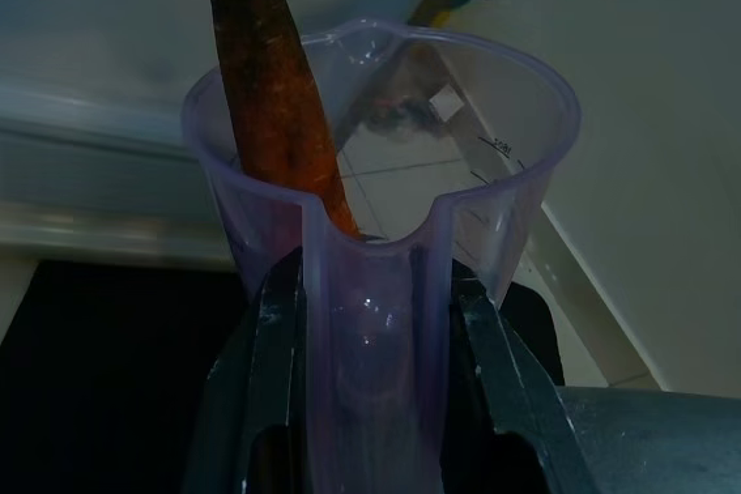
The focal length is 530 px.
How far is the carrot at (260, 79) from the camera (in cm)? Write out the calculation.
True span ≈ 2.3 cm
Edges: (225, 90), (309, 65)
Span in the image = √((309 − 225)² + (90 − 65)²) = 88 px
Depth = focal length × true span / span in the image = 530 × 2.3 / 88 = 13.9 cm
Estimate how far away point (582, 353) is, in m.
0.959
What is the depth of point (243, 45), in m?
0.130
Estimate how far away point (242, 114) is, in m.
0.136
